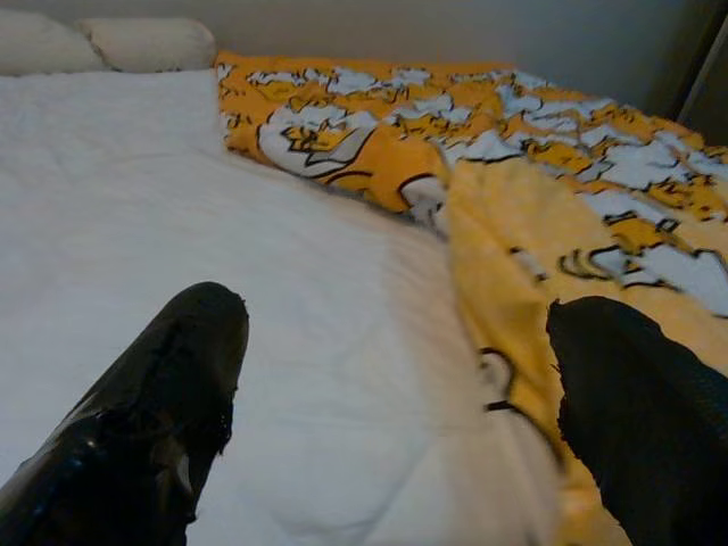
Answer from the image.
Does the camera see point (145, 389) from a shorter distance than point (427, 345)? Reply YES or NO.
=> YES.
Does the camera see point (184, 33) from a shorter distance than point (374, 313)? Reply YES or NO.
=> NO.
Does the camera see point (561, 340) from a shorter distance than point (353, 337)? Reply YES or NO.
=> YES.
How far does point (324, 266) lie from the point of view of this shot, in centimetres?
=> 48 cm.
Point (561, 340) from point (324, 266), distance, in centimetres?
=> 39 cm.
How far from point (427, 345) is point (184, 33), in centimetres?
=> 109 cm.
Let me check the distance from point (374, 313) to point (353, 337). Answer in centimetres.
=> 4 cm.
